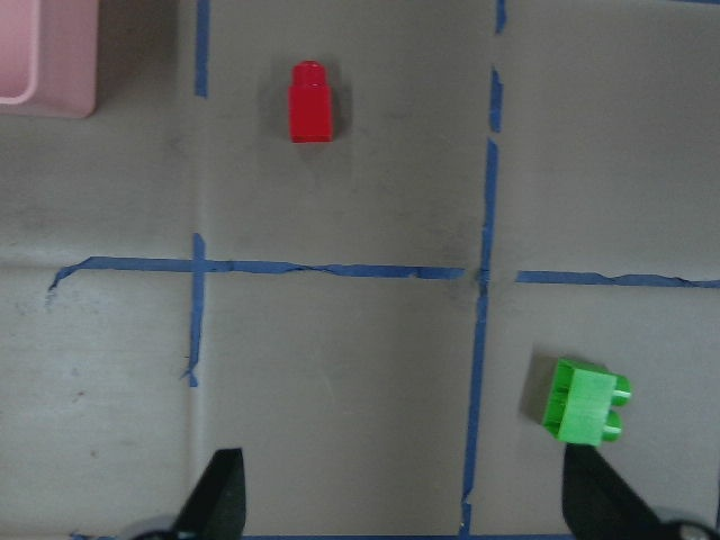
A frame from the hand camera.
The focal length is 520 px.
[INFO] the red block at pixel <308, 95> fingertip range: 300 mm
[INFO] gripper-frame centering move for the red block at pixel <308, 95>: 52 mm left, 161 mm up
